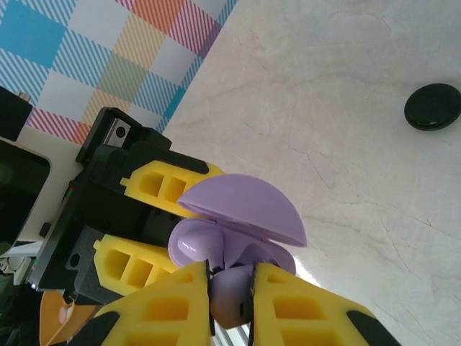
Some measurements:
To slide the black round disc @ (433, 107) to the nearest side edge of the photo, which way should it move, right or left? Right
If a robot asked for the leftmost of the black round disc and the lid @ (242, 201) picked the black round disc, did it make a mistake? Yes
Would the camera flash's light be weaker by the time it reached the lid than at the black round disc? No
